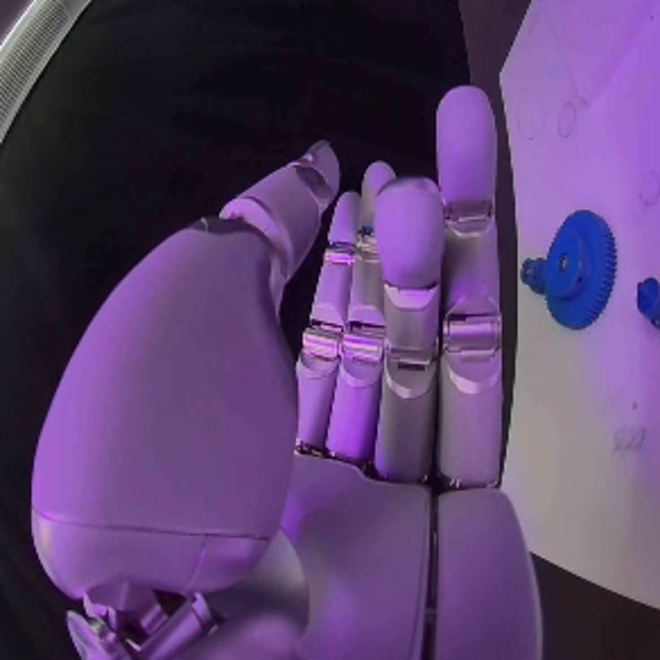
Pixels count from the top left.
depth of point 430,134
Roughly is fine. Roughly 0.68m.
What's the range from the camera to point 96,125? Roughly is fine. Roughly 0.69m.
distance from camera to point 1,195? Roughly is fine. Roughly 0.64m.
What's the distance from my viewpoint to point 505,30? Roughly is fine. Roughly 0.27m.
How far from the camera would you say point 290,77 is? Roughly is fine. Roughly 0.71m.
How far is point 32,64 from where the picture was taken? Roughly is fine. Roughly 0.70m.
